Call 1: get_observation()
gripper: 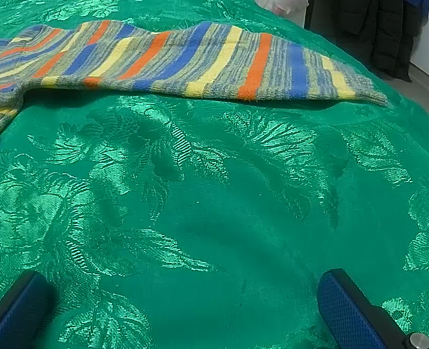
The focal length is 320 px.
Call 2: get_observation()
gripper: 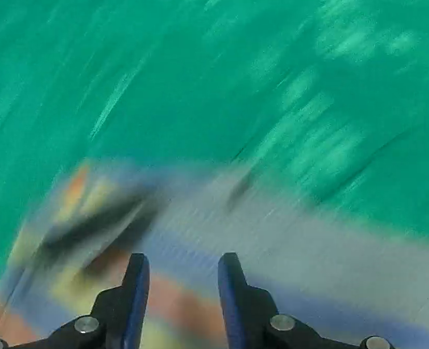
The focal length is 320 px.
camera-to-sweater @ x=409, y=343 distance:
13 centimeters.
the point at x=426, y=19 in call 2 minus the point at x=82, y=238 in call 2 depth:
7 centimeters.
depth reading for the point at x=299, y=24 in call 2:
28 centimeters.
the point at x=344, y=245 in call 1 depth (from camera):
12 centimeters.
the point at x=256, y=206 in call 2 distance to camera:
19 centimeters.
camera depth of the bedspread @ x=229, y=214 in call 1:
13 centimeters.
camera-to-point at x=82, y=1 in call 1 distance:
41 centimeters.
